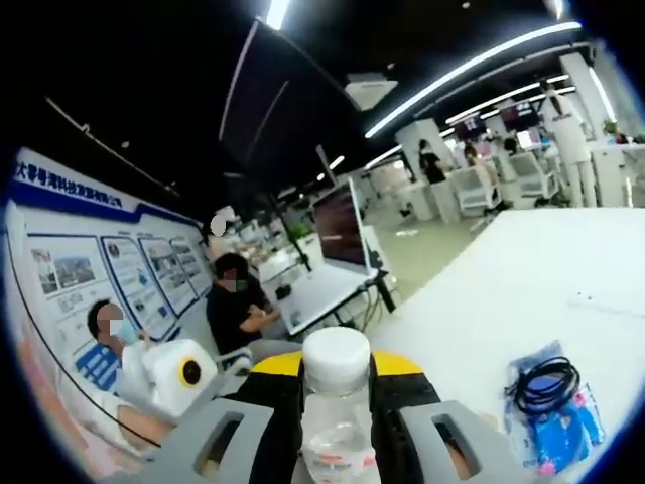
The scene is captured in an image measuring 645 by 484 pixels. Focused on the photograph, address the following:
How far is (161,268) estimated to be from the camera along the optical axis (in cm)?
209.1

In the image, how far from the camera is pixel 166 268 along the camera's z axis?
2.239 metres

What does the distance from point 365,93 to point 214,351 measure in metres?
3.471

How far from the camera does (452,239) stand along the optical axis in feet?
8.931

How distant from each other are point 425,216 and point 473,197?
5.643 ft

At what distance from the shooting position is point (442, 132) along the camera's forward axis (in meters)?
4.194

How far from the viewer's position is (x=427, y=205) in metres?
3.809

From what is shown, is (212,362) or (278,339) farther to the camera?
(278,339)

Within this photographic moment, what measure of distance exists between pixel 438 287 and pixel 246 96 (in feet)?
2.660

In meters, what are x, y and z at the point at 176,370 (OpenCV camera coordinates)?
(-0.118, 0.089, 0.109)

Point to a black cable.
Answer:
[545,386]

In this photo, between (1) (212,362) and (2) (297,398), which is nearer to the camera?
(2) (297,398)

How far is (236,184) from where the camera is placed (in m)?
1.243

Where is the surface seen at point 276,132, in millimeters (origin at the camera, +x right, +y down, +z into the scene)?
(-177, -369, 566)

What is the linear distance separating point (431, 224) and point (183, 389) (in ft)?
13.742

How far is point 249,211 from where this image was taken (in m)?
1.411

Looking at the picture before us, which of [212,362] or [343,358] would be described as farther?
[212,362]

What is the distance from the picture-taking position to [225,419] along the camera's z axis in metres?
0.044
